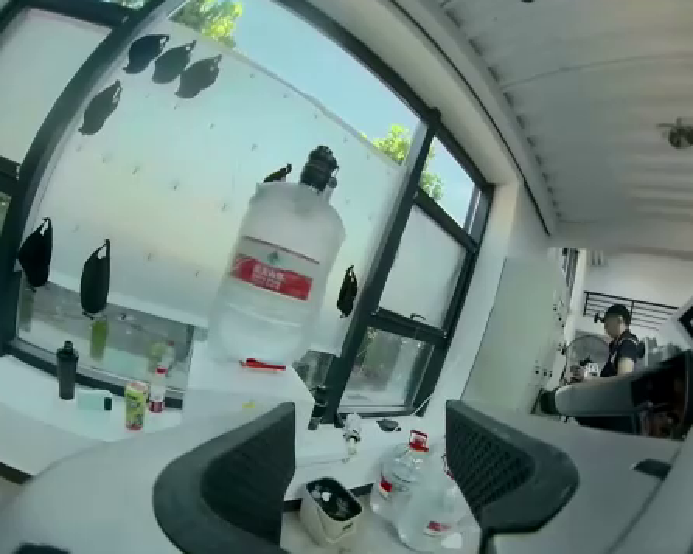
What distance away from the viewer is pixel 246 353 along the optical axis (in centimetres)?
50.0

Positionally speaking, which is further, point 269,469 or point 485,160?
point 485,160

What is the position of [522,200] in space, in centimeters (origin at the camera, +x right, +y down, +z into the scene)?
(158.8, -72.9, 176.1)

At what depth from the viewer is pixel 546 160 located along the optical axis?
1.61 meters

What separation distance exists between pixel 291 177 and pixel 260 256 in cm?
74.4

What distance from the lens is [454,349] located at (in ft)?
5.51

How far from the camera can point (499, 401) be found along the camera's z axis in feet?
4.17

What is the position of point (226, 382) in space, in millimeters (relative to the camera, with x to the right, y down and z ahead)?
(-263, 222, 452)

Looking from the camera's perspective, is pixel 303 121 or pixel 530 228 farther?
pixel 530 228

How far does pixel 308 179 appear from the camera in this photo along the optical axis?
617mm

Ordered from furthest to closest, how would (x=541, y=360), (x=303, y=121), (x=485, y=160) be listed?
1. (x=485, y=160)
2. (x=541, y=360)
3. (x=303, y=121)

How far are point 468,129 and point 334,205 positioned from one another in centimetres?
122.8

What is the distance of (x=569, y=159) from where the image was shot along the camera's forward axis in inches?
56.03

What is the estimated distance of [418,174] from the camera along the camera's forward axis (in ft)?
4.60

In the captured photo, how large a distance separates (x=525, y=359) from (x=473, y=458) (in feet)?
5.65

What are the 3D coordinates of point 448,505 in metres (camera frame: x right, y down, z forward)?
(0.440, 1.046, 0.729)

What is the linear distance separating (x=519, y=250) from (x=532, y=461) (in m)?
2.32

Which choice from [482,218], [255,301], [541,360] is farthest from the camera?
[482,218]

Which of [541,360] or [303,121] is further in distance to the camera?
[541,360]

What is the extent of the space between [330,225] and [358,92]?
1.17m

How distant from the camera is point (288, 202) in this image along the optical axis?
522 mm

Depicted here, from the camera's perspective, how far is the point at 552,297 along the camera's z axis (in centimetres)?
124.2

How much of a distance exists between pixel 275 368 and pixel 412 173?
1341 mm
